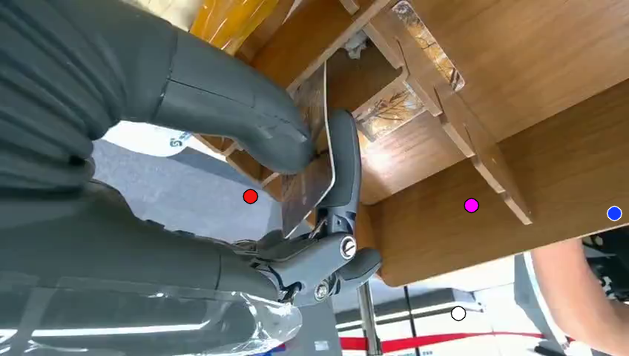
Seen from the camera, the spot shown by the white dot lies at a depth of 4.27m.
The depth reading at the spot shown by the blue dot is 0.14m.
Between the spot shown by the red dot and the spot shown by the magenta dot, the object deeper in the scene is the spot shown by the red dot.
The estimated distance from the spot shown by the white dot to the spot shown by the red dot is 3.72m.
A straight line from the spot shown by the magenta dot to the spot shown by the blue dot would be 0.06m long.
